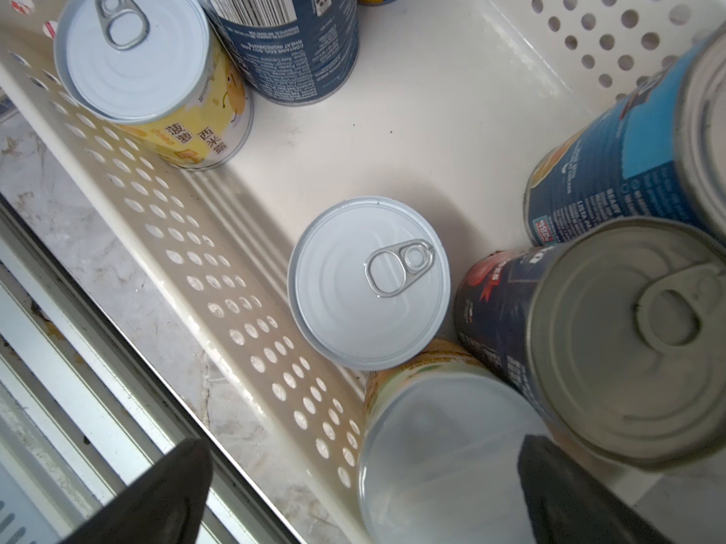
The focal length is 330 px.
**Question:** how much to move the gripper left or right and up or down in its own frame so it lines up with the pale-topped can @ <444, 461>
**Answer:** right by 2.7 cm / down by 2.5 cm

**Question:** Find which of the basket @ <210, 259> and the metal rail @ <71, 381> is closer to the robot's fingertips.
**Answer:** the basket

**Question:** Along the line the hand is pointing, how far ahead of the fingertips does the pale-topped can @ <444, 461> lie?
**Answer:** roughly 1.5 cm

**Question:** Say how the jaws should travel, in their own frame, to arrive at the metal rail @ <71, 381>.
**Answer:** left by 19.5 cm / down by 7.1 cm / forward by 9.7 cm

